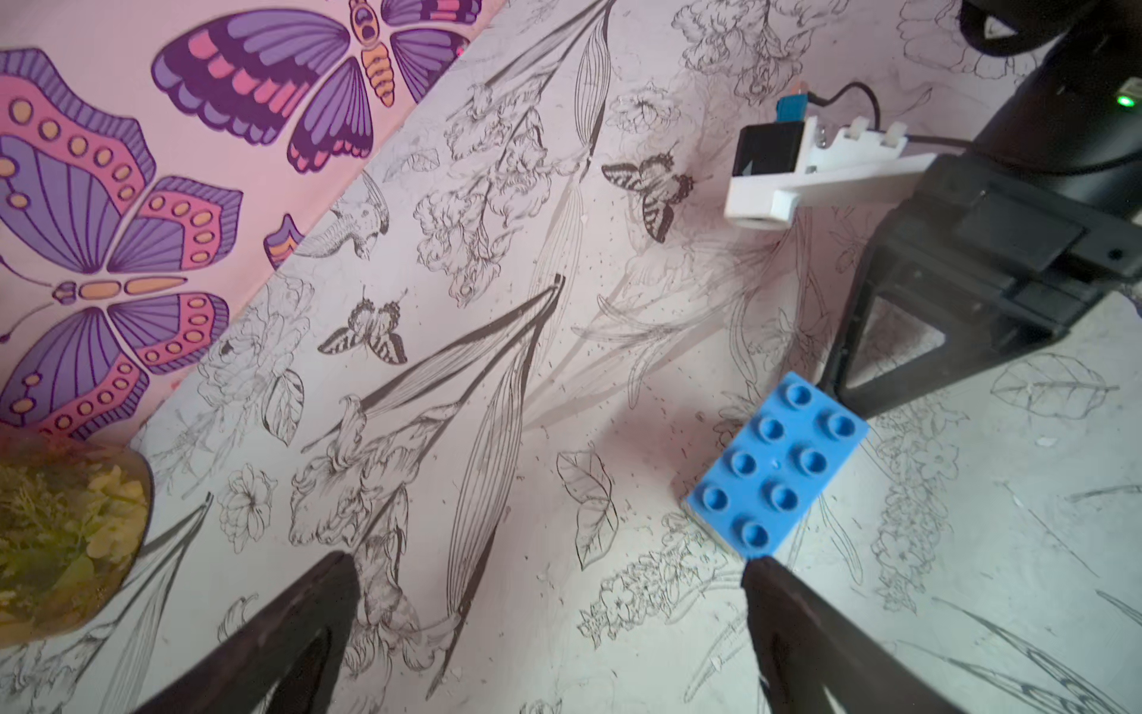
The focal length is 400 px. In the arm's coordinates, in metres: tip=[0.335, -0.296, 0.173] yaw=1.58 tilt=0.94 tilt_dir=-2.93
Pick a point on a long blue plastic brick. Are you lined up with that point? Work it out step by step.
Long blue plastic brick: pixel (751, 499)
Where the gripper would land, going straight down: (628, 562)
Error right in the picture ≈ 0.058 m
Error up in the picture ≈ 0.021 m
Picture right, in the arm's axes = (cos(yaw), sin(yaw)) = (cos(1.58), sin(1.58)) = (-0.009, 1.000)
Picture up, in the arm's axes = (-sin(yaw), cos(yaw)) = (-1.000, -0.009)
Move = error right * picture right + error up * picture up = 0.058 * (-0.009, 1.000) + 0.021 * (-1.000, -0.009) = (-0.022, 0.058) m
Target = tip + move = (0.335, -0.296) + (-0.022, 0.058) = (0.313, -0.238) m
Distance to move = sqrt((-0.022)^2 + 0.058^2) = 0.062 m
Lined up (within 0.02 m)? 0.062 >= 0.02, so no
